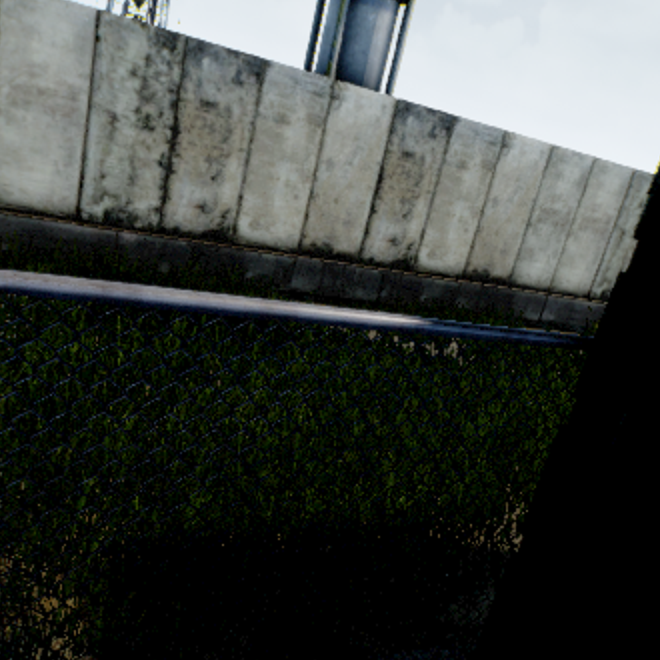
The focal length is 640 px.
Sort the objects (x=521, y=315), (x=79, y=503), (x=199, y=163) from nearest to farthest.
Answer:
(x=79, y=503)
(x=199, y=163)
(x=521, y=315)

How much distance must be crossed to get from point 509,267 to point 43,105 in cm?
914

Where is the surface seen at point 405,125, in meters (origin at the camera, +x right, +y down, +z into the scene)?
(1.34, -3.62, 11.45)

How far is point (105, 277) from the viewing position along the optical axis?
9184 millimetres

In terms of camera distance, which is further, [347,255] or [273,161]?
[347,255]

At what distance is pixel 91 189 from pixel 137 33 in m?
2.32

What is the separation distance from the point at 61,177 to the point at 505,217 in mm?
8273

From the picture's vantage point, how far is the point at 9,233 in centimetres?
950

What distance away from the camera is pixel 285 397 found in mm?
6903

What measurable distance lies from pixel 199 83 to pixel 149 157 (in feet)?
4.43

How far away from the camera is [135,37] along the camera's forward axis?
9.32m

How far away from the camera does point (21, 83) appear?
896 centimetres

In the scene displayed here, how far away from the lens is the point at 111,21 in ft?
30.0

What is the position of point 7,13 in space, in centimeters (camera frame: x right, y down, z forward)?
(-425, -417, 863)

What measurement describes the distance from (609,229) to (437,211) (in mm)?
4578

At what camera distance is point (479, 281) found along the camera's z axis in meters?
13.3

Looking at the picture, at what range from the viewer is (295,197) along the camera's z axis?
36.4 ft

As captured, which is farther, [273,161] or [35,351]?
[273,161]

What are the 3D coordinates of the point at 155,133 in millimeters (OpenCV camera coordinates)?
(-2645, -2984, 9859)

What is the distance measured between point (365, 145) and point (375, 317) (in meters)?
9.50

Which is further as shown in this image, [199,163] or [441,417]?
[199,163]

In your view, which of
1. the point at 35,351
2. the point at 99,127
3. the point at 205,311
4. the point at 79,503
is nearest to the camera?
the point at 205,311

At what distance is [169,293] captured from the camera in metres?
2.01
